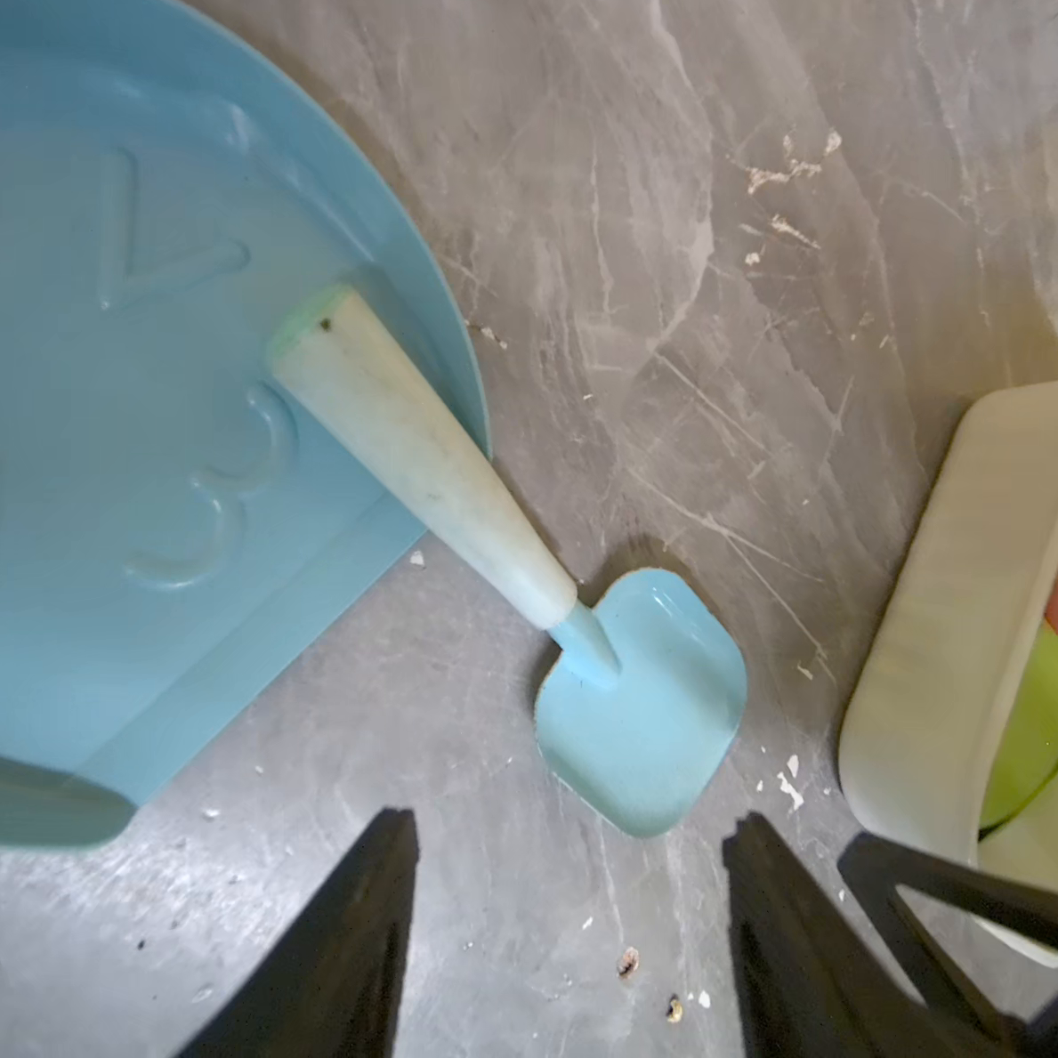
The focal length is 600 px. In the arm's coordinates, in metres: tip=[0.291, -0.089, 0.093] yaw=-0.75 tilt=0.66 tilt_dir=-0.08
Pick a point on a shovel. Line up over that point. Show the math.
Shovel: at (641, 696)
Going straight down, the gripper lands at: (398, 676)
Offset right in the picture: about 0.086 m
Offset up in the picture: about -0.021 m
Picture right, in the arm's axes = (cos(yaw), sin(yaw)) = (cos(-0.75), sin(-0.75)) = (0.732, -0.682)
Picture up, in the arm's axes = (-sin(yaw), cos(yaw)) = (0.682, 0.732)
Move = offset right * picture right + offset up * picture up = 0.086 * (0.732, -0.682) + (-0.021) * (0.682, 0.732) = (0.049, -0.074) m
Goal = tip + move = (0.291, -0.089) + (0.049, -0.074) = (0.340, -0.163) m
Length of the move = sqrt(0.049^2 + (-0.074)^2) = 0.089 m
Lined up already (within 0.02 m)? 0.089 >= 0.02, so no
